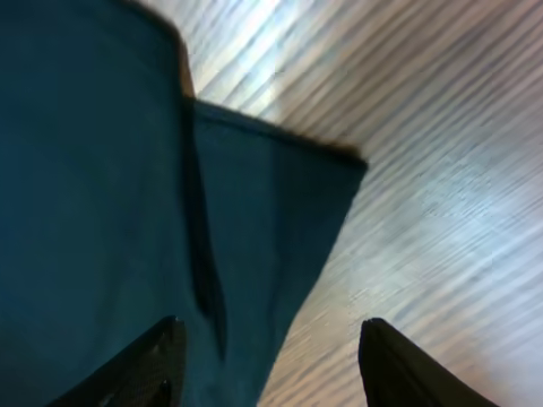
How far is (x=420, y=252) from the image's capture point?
0.19 metres

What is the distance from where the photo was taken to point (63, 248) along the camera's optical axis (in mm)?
226

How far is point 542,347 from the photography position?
0.21 meters

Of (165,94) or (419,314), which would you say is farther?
(419,314)

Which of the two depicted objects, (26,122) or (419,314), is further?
(419,314)

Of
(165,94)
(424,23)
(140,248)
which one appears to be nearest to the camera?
(424,23)

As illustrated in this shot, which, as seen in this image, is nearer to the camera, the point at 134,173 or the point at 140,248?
the point at 134,173

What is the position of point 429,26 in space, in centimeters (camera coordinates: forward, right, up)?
(14.5, 6.3, 7.1)

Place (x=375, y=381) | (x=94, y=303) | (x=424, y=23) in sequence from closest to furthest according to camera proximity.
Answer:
(x=375, y=381), (x=424, y=23), (x=94, y=303)

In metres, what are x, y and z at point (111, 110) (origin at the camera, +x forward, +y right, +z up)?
(0.177, -0.077, 0.045)

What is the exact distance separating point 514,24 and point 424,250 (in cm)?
10.7

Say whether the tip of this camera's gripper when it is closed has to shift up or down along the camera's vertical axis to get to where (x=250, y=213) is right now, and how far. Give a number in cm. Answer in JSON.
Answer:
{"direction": "up", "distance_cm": 3.0}

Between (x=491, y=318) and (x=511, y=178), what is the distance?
3.36 inches

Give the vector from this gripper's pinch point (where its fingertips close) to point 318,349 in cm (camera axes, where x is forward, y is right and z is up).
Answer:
(13.9, 3.0, -5.9)

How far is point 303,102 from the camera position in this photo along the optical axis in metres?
0.17

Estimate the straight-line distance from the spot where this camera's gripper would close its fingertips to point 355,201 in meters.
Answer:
0.10

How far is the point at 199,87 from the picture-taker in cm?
17.0

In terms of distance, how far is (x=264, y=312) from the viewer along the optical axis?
22.2 cm

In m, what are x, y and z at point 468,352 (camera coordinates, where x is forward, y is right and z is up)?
(0.217, 0.118, -0.089)

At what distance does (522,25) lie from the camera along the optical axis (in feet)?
0.46

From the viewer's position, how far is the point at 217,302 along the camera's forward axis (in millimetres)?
221

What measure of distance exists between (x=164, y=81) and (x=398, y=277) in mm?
156

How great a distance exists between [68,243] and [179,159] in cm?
9.9

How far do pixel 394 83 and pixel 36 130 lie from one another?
0.581ft

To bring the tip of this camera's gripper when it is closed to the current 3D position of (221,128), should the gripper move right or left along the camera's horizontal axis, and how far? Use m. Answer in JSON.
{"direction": "left", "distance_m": 0.024}

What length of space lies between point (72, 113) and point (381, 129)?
0.15 meters

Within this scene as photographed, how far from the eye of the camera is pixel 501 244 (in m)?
0.18
